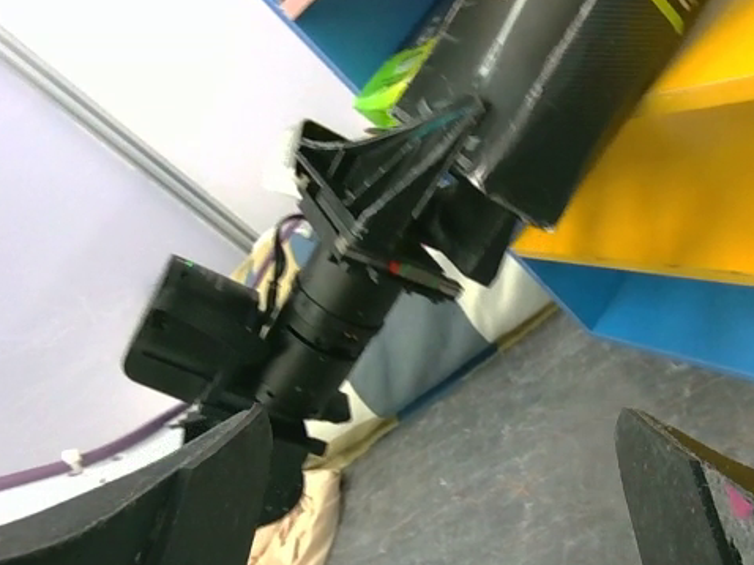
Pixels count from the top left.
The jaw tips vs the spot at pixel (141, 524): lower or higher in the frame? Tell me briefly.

In the frame, the jaw tips appear higher than the spot at pixel (141, 524).

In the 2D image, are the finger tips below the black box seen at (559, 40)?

Yes.

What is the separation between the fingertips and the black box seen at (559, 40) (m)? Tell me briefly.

0.179 m.

